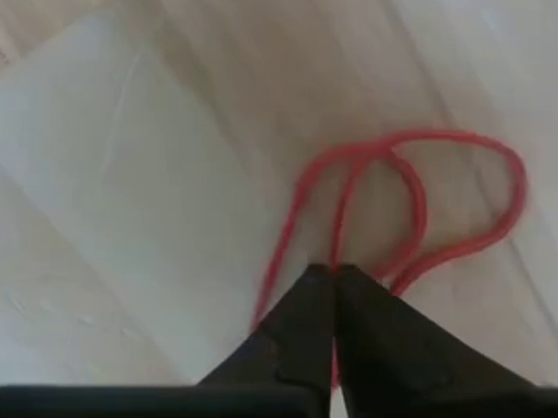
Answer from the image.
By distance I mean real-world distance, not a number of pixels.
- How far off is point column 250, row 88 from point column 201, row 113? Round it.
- About 0.01 m
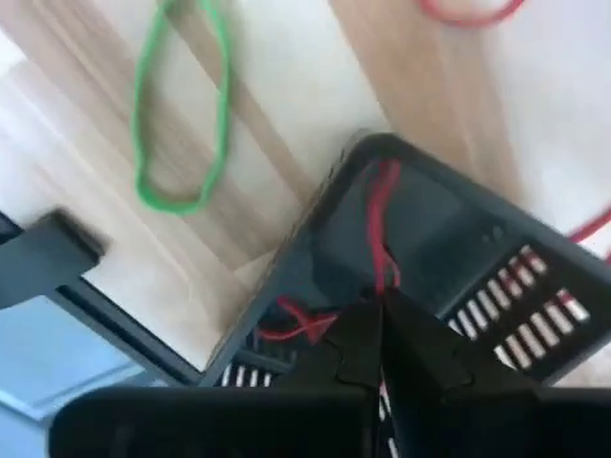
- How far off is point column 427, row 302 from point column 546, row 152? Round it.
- About 0.08 m
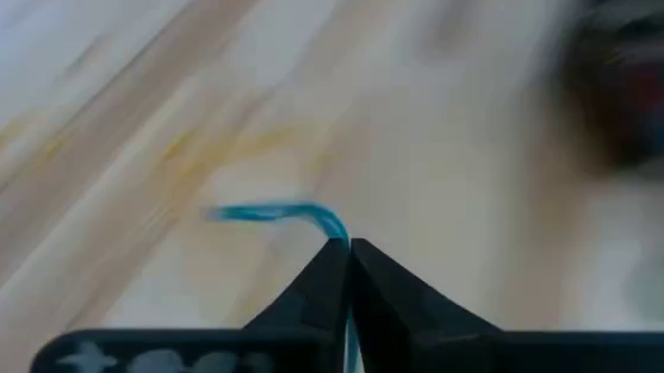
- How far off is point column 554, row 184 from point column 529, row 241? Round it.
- About 0.04 m
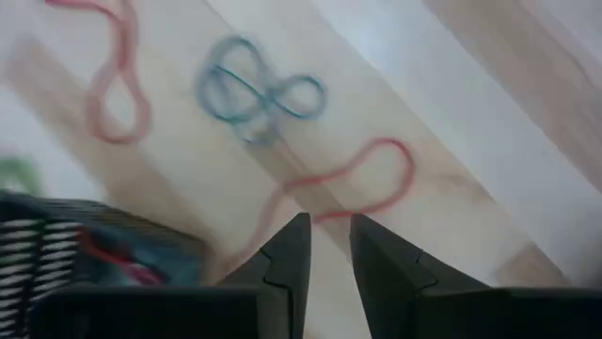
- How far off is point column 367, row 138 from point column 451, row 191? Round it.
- About 0.06 m
